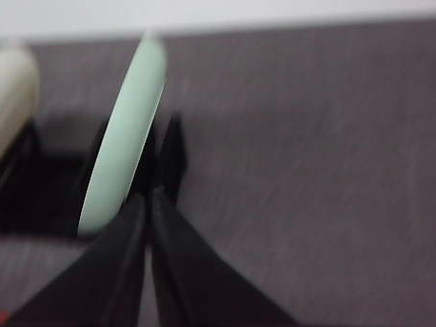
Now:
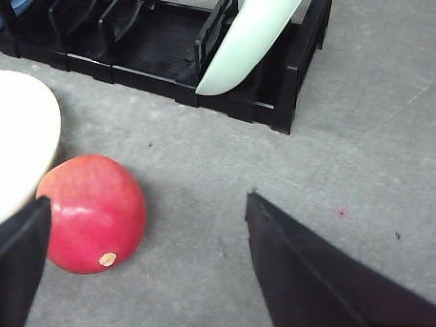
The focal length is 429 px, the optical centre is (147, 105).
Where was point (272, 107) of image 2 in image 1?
hidden
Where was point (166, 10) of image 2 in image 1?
[52, 162]
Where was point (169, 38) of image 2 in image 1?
[57, 186]
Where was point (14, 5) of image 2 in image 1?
out of view
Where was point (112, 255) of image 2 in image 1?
out of view
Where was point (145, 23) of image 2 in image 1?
[34, 176]
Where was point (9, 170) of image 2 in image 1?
out of view
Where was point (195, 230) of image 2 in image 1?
out of view
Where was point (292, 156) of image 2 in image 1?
hidden
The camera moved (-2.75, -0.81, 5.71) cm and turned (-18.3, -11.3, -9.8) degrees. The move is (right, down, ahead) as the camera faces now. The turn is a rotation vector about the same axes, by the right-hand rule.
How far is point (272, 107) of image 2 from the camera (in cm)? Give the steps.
In image 1: hidden, so can't triangulate
Depth ≈ 35.3 cm
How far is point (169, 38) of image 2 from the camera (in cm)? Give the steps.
In image 1: (57, 186)
Lens distortion: small
Without the rotation = (57, 186) rotated by (18.3, 11.3, 9.8) degrees = (143, 39)
Disparity in x = 143 − 169 = -26 px
Pixels from centre = 143 − 147 = -4 px
Depth = (focal length × move right − pixels from centre × move ahead) / disparity = (429 × (-2.75) − (-4) × 5.71) / (-26) = (-1179.75 − (-22.84)) / (-26) = -1156.91 / (-26) = 44.5 cm
